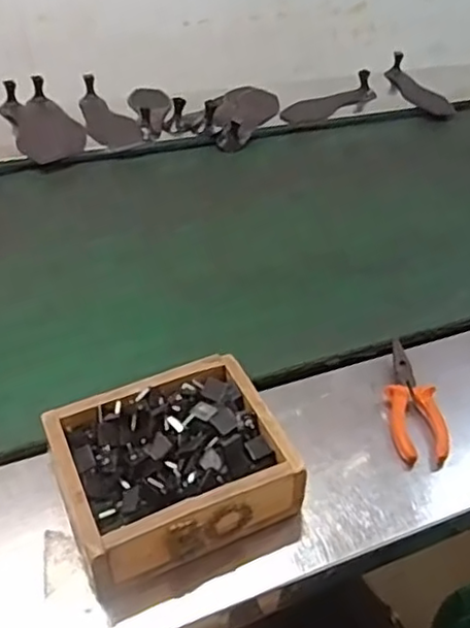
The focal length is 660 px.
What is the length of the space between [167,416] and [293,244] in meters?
0.414

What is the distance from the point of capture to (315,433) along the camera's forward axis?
25.18 inches

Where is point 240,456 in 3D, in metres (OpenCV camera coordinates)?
(0.005, 0.117, 0.550)

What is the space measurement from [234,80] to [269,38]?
0.576 feet

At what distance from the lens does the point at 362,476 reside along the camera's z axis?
1.979 ft

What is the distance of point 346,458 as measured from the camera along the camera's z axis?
2.028 feet

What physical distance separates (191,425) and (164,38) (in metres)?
1.676

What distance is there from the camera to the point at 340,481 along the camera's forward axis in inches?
23.61

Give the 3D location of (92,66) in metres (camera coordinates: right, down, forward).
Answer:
(-0.412, -0.716, 1.908)

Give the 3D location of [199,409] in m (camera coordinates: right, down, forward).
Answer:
(-0.030, 0.083, 0.579)

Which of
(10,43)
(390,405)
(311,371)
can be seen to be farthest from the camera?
(10,43)

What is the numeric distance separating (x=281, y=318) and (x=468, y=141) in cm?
70.6

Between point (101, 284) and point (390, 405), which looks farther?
point (101, 284)

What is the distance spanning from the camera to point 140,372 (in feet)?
2.394

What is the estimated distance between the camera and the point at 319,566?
0.558 meters

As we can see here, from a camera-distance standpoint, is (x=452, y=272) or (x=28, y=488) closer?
(x=28, y=488)

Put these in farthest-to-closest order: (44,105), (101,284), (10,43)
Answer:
(10,43) > (44,105) > (101,284)

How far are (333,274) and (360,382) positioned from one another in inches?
8.60

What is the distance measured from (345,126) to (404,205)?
0.253 metres

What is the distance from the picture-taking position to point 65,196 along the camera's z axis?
1014mm

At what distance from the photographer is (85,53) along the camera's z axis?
1.877 meters

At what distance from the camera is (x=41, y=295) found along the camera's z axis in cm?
81.8

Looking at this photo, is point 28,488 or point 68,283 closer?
point 28,488
